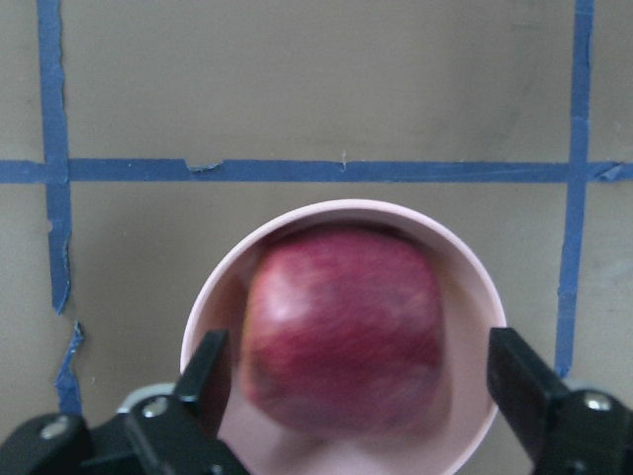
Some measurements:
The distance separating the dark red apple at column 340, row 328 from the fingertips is 1.1 cm.
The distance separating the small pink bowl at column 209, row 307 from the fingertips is 5.4 cm.
